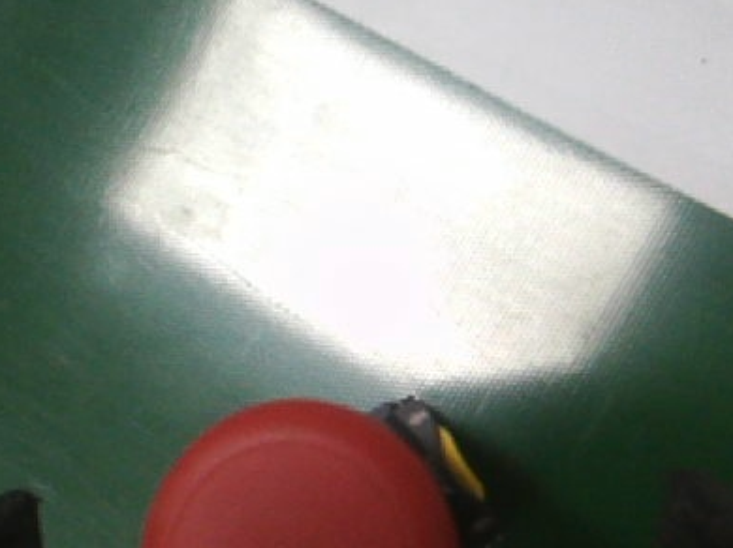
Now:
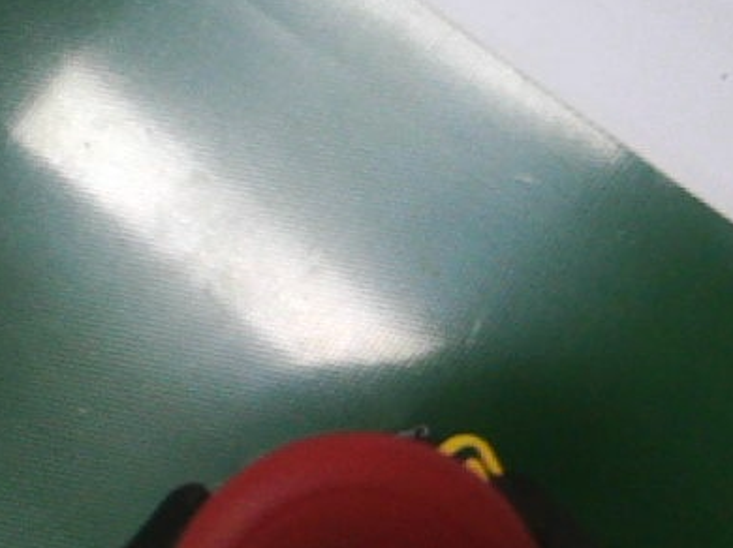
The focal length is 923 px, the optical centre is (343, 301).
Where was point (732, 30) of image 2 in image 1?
[704, 15]
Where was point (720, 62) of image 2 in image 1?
[697, 46]
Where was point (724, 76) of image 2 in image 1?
[702, 58]
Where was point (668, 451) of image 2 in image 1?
[640, 414]
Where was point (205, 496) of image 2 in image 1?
on the gripper
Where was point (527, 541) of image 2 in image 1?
on the gripper
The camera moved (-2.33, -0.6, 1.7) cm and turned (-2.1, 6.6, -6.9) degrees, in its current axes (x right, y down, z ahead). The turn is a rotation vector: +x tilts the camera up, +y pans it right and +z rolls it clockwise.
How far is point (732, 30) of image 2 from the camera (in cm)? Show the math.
Match in image 1: (704, 15)
Lens distortion: small
Without the rotation = (704, 15) rotated by (2.1, -6.6, 6.9) degrees = (622, 28)
Shift in x = 622 - 732 = -110 px
Pixels from centre = 622 - 343 = 279 px
Depth = (focal length * move right - pixels from centre * move ahead) / shift = (923 * (-2.33) - 279 * 1.7) / (-110) = (-2150.59 - 474.3) / (-110) = -2624.89 / (-110) = 23.9 cm
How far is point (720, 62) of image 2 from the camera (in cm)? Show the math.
Match in image 1: (697, 46)
Lens distortion: small
Without the rotation = (697, 46) rotated by (2.1, -6.6, 6.9) degrees = (612, 57)
Shift in x = 612 - 720 = -108 px
Pixels from centre = 612 - 343 = 269 px
Depth = (focal length * move right - pixels from centre * move ahead) / shift = (923 * (-2.33) - 269 * 1.7) / (-108) = (-2150.59 - 457.3) / (-108) = -2607.89 / (-108) = 24.1 cm
